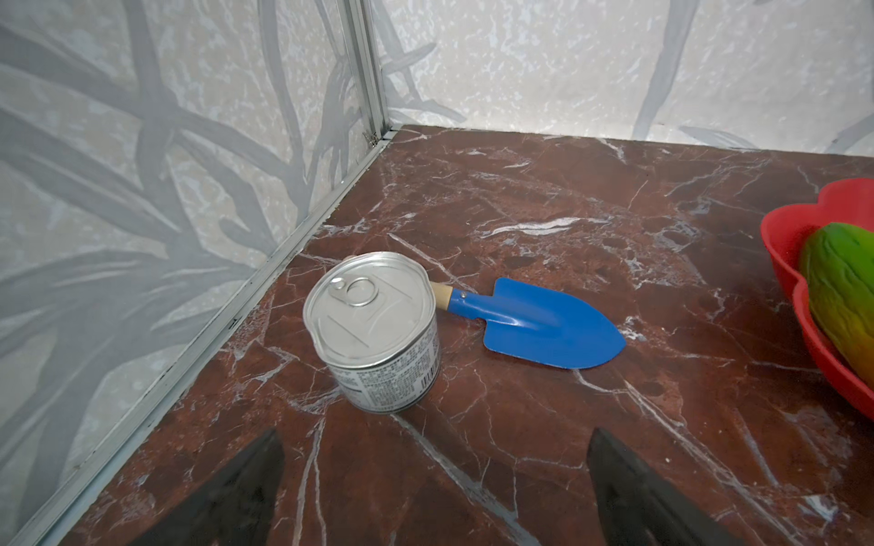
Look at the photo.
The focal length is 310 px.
At its longest, the silver can measures roughly 0.094 m.
For the silver can, the width is 0.066 m.
From the camera's viewpoint, the farther of the blue trowel and the silver can is the blue trowel.
The silver can at (374,331) and the blue trowel at (545,326) are 0.124 m apart.
